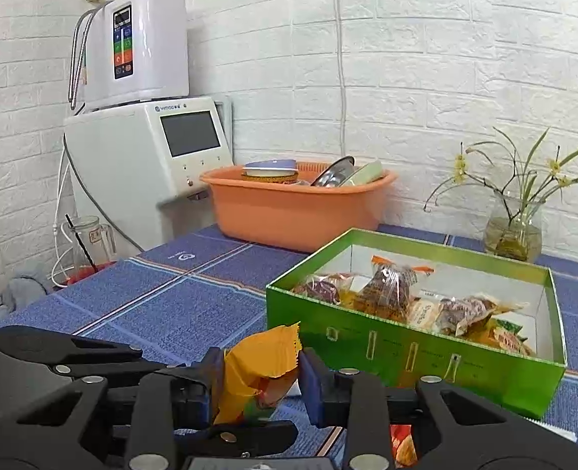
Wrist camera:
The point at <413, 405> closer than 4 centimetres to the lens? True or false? false
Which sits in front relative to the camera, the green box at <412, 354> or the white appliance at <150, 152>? green box
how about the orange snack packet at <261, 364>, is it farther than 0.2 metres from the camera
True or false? false
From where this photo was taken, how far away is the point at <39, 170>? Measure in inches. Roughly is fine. 36
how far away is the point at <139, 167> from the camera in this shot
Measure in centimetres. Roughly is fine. 76
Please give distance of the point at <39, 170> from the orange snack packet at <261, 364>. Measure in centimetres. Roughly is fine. 109
